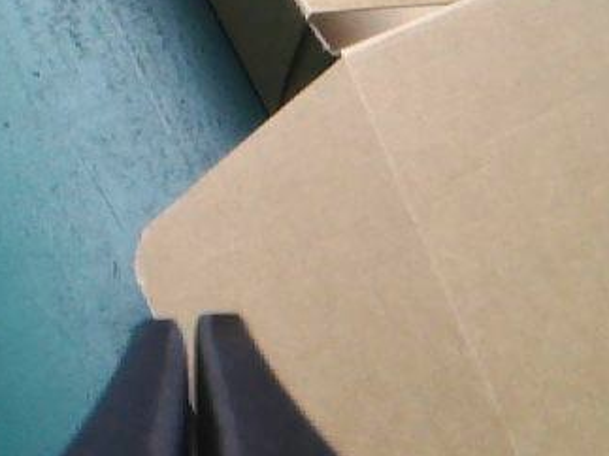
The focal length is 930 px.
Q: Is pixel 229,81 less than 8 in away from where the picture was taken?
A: No.
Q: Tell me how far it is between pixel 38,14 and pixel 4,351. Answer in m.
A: 0.159 m.
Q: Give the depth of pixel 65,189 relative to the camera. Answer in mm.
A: 402 mm.
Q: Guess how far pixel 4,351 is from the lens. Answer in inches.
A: 14.9 in.
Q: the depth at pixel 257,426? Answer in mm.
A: 90 mm.
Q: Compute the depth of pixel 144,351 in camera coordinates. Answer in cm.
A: 10.6 cm.
